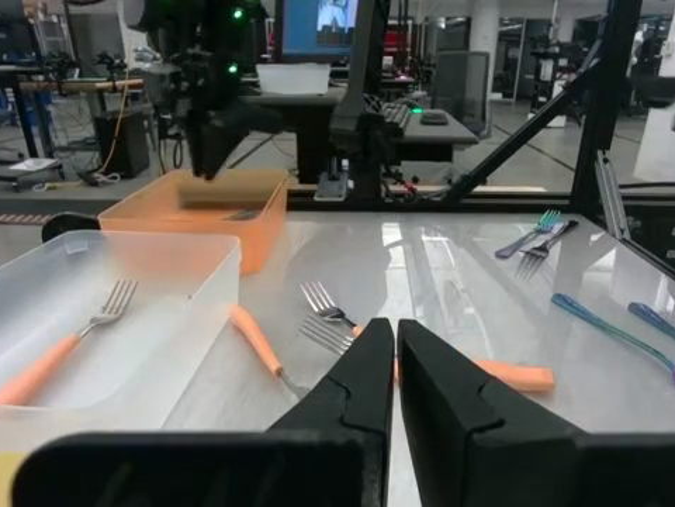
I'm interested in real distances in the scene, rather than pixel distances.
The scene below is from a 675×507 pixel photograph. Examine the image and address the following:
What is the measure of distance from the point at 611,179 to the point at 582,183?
0.178ft

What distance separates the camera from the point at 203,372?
37.6cm

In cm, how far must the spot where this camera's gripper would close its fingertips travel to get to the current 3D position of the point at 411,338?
1.8

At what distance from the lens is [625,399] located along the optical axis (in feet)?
1.129

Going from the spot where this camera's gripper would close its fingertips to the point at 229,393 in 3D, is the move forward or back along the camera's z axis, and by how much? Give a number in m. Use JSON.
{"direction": "forward", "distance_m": 0.243}

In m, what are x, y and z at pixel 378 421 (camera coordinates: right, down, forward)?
(0.006, 0.022, 0.060)

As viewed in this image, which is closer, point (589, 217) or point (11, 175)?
point (589, 217)

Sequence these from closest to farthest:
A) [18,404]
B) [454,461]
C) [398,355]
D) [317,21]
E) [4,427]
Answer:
[454,461], [398,355], [4,427], [18,404], [317,21]

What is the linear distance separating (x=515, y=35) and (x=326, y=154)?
12.552 ft

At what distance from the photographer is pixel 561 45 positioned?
394.5cm

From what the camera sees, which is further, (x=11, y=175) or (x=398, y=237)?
(x=11, y=175)

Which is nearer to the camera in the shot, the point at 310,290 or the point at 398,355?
the point at 398,355

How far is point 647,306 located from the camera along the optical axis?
0.475 meters

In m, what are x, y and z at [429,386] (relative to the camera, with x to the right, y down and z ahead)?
(0.015, 0.022, 0.075)

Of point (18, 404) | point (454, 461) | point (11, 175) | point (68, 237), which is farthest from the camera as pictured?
point (11, 175)

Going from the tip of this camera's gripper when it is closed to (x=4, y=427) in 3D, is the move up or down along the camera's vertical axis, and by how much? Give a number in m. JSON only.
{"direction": "down", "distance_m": 0.077}

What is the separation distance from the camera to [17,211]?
3.460m

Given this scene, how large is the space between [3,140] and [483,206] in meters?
5.068

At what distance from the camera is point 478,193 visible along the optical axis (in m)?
0.815

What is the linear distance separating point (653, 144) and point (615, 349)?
11.666ft

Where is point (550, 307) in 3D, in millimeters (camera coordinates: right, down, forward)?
(228, 58, 477)

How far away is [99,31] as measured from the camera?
4.065 metres

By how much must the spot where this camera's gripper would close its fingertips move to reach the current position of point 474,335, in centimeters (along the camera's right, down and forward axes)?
(11.7, 5.9, 32.1)

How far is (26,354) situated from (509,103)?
462.7cm

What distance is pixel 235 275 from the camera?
18.23 inches

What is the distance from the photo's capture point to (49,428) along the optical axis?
9.96 inches

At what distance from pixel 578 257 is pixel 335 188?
1.358 ft
